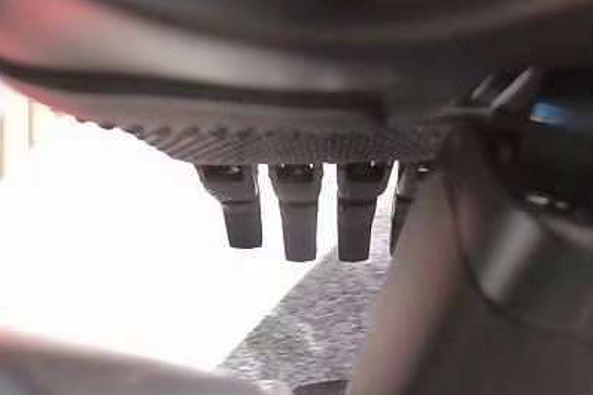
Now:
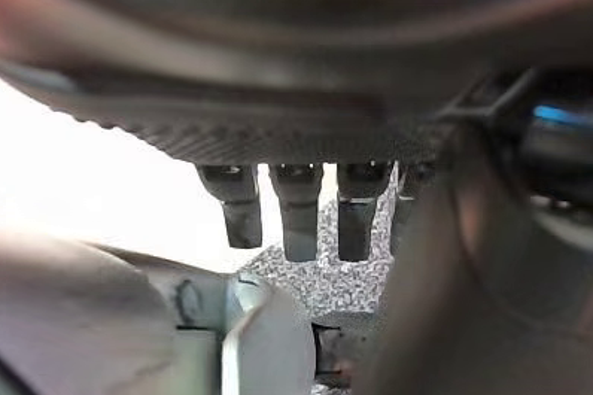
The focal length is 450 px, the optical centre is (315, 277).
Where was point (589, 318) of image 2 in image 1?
on the gripper
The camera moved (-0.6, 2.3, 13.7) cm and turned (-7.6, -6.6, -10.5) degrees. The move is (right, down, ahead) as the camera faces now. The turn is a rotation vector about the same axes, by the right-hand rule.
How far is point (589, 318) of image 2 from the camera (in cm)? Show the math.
Match in image 1: it moves with the camera, so can't triangulate
Estimated depth ≈ 5.8 cm
